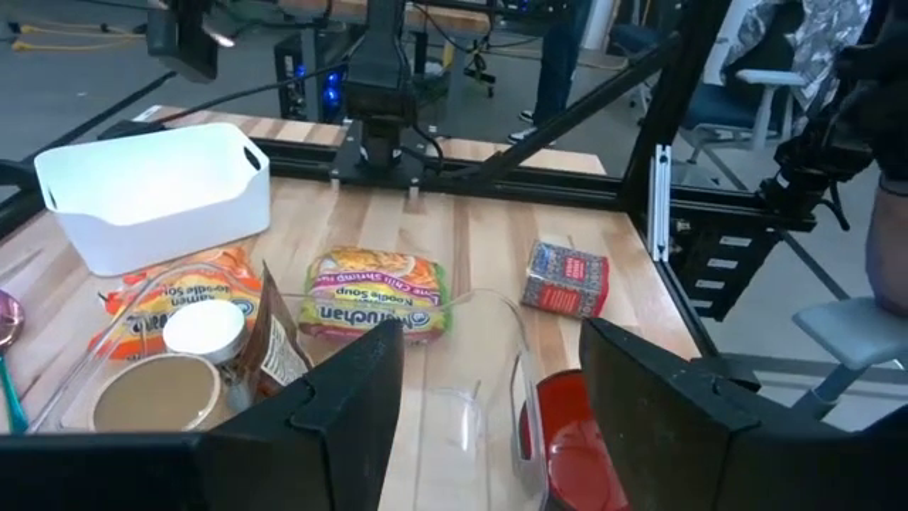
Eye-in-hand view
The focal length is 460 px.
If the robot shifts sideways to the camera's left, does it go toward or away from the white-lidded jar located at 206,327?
toward
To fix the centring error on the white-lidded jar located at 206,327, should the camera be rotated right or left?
left
